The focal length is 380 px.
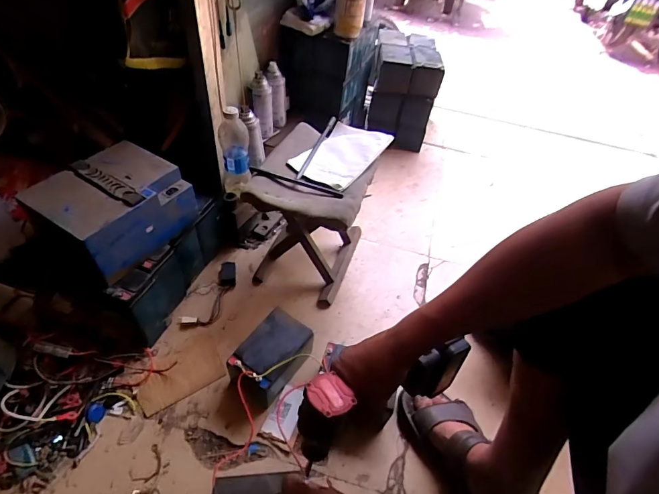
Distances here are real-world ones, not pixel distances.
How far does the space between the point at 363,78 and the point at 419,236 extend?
608 mm

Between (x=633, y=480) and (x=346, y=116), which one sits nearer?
(x=633, y=480)

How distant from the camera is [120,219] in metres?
0.65

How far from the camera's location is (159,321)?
31.94 inches

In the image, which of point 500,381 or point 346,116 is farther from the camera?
point 346,116

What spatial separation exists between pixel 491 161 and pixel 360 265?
0.79 metres

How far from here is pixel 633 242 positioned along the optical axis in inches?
13.41

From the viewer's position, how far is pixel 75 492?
63.0 centimetres

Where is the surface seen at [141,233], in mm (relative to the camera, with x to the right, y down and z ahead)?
(-348, -24, 710)

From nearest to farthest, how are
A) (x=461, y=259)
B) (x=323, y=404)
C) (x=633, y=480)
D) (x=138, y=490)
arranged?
1. (x=633, y=480)
2. (x=323, y=404)
3. (x=138, y=490)
4. (x=461, y=259)

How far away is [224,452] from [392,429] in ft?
1.06

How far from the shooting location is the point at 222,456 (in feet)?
2.25

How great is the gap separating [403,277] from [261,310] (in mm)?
386

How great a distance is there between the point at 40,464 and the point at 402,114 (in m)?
1.41

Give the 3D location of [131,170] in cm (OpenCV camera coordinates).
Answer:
(-38.0, -14.6, 73.6)

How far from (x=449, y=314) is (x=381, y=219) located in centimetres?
76.6

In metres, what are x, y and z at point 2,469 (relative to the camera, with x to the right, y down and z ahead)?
(-0.549, 0.374, 0.634)

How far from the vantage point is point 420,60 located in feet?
4.36

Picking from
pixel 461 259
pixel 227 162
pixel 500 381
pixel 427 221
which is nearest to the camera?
pixel 500 381

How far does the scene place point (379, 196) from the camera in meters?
1.23

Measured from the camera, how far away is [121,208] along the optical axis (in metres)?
0.66

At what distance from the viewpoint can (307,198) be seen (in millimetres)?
766
